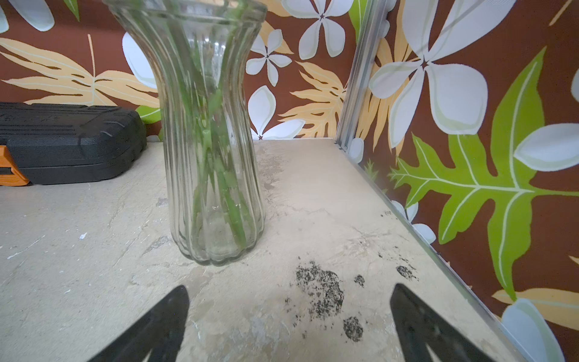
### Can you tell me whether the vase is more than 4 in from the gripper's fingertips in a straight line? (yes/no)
Yes.

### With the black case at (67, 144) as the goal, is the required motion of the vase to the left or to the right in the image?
Left.

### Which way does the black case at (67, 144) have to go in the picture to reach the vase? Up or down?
Up.

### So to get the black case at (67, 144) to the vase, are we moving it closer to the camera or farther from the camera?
Closer.

